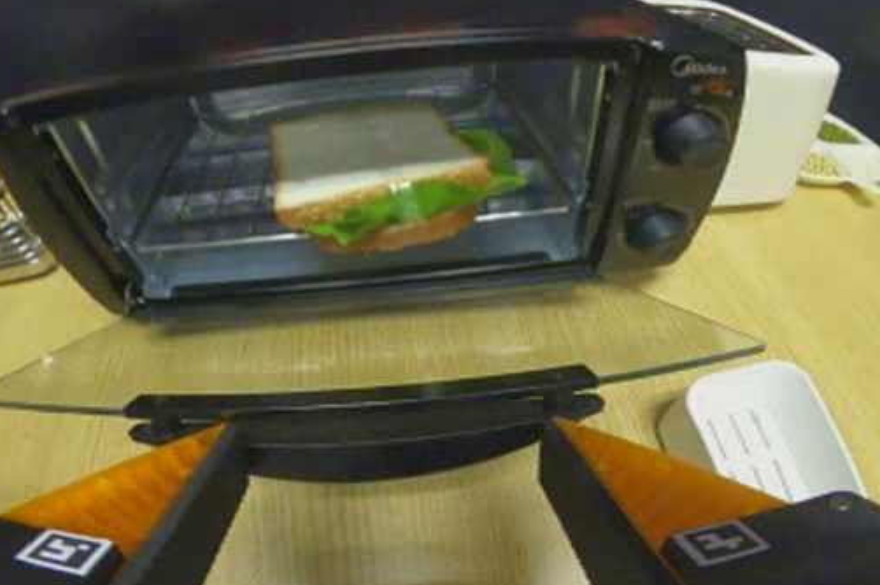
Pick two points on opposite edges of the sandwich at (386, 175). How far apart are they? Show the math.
Real size ≈ 13.2 cm
Edge pixels: (275, 188), (514, 162)
Size in pixels = √((514 - 275)² + (188 - 162)²) = 240 px
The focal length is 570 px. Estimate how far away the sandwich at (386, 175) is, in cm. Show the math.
Distance = focal length · real size / size in pixels = 570 · 13.2 / 240 = 31.4 cm
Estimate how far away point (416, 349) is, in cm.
33.7
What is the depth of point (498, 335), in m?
0.336
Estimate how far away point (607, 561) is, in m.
0.093
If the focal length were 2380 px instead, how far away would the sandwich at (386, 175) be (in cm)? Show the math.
Distance = focal length · real size / size in pixels = 2380 · 13.2 / 240 = 130.9 cm
